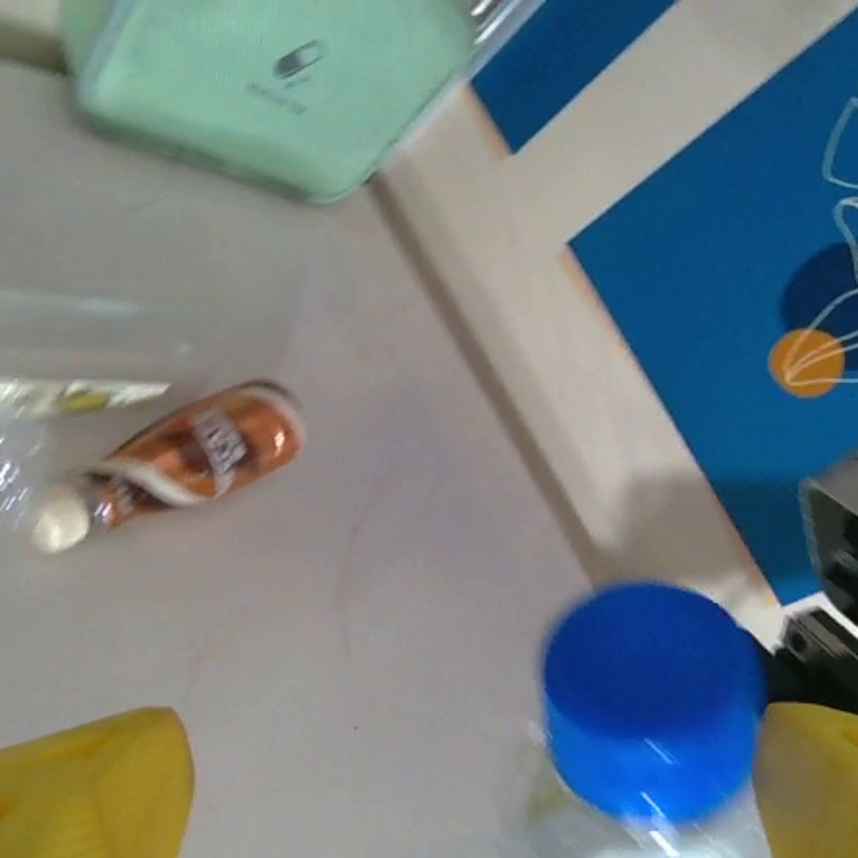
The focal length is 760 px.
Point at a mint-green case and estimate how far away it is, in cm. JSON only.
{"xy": [292, 95], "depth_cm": 58.7}
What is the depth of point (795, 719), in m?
0.084
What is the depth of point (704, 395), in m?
0.727
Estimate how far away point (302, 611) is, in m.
0.483
